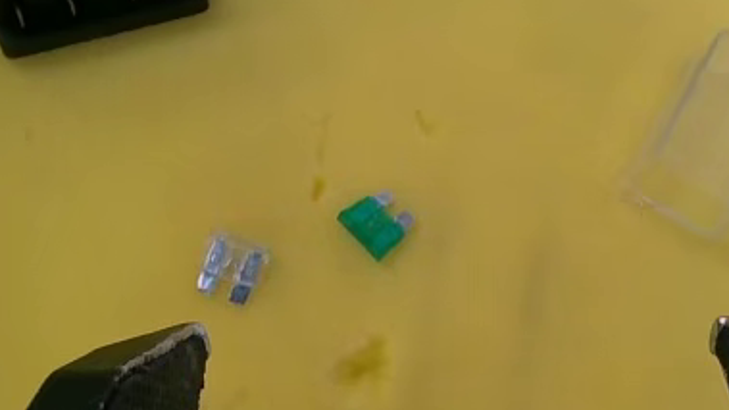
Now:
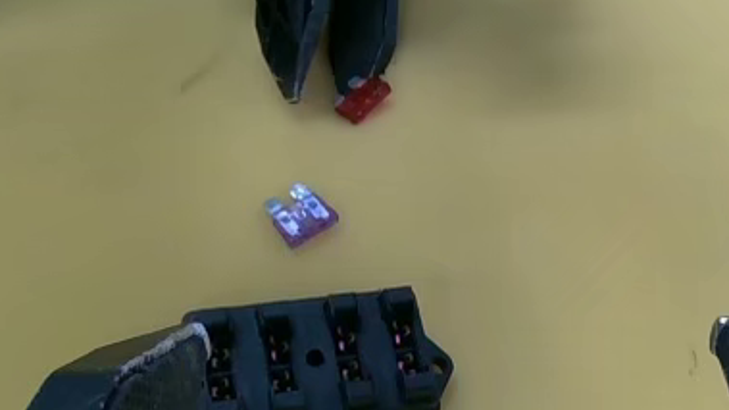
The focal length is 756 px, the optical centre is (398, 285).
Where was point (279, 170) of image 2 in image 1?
out of view
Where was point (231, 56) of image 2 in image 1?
out of view
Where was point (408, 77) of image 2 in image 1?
out of view
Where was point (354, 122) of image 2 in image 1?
out of view
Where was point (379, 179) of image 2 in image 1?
out of view
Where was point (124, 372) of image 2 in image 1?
on the gripper
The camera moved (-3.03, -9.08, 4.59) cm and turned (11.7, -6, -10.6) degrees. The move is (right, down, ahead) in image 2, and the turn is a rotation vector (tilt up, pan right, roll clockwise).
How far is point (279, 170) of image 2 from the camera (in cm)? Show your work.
In image 1: out of view, so can't triangulate
Depth ≈ 24.9 cm
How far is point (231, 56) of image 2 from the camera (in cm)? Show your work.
In image 1: out of view, so can't triangulate
Depth ≈ 26.7 cm
